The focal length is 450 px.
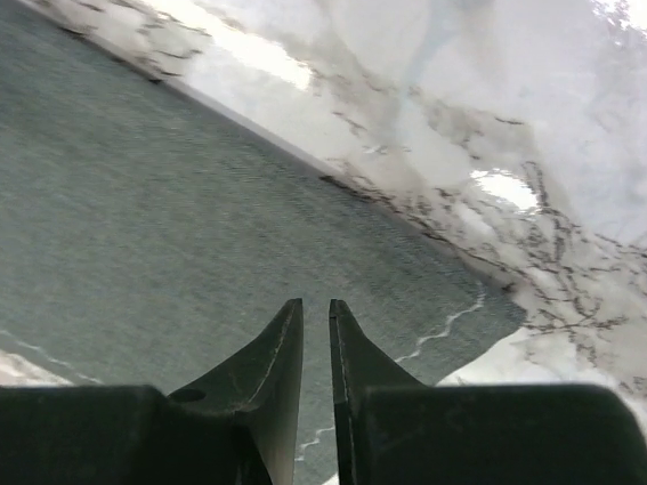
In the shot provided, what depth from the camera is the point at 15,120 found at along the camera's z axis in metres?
0.197

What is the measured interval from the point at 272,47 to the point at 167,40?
3.9cm

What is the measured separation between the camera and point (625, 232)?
14.9 cm

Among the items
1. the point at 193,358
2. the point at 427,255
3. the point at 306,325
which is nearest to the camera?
the point at 427,255

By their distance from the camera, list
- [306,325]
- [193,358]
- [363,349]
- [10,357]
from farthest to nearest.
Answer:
1. [10,357]
2. [193,358]
3. [306,325]
4. [363,349]

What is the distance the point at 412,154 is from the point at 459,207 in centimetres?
2.6

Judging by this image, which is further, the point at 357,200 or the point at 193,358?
the point at 193,358

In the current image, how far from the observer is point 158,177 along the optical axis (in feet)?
0.633

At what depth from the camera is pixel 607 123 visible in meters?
0.133

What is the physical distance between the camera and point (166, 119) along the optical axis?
176mm

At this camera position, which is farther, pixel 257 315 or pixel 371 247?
pixel 257 315

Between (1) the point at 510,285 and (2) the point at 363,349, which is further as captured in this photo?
(1) the point at 510,285

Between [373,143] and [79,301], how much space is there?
0.202 metres

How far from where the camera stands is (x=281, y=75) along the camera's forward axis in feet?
0.503

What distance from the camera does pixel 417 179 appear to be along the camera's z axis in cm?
16.1

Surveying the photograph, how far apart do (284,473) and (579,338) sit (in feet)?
0.458

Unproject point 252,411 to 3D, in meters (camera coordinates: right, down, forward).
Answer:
(-0.010, 0.024, 0.064)

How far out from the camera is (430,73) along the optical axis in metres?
0.139

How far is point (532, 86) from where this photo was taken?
0.133 metres

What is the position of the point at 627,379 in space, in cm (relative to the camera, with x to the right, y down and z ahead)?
(12.9, 5.8, 18.4)

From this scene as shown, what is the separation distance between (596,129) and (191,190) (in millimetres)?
151

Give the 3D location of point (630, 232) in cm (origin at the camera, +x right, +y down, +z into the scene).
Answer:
(10.5, -0.4, 14.9)

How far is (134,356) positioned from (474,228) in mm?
220
